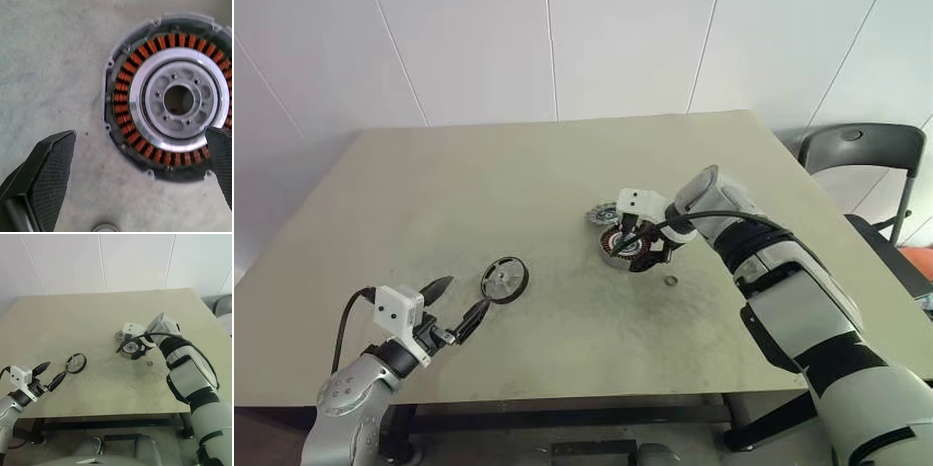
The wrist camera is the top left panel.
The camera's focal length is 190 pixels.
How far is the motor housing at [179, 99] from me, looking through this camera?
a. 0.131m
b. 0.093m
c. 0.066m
a.
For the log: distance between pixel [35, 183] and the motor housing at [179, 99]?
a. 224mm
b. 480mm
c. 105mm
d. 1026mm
c.
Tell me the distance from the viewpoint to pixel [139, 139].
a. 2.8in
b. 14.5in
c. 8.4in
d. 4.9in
d.
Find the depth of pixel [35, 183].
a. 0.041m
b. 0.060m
b.
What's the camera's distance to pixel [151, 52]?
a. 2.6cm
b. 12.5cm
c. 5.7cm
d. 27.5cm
b.
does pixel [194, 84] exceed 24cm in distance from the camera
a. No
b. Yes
a.
